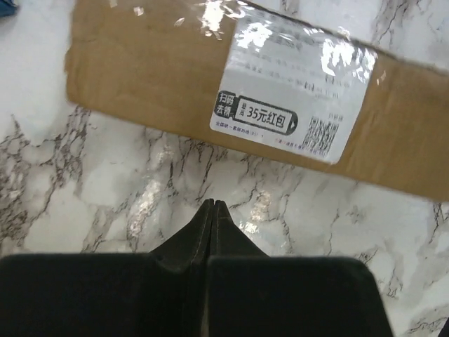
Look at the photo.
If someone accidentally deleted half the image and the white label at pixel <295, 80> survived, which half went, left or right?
left
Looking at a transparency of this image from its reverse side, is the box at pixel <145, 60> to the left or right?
right
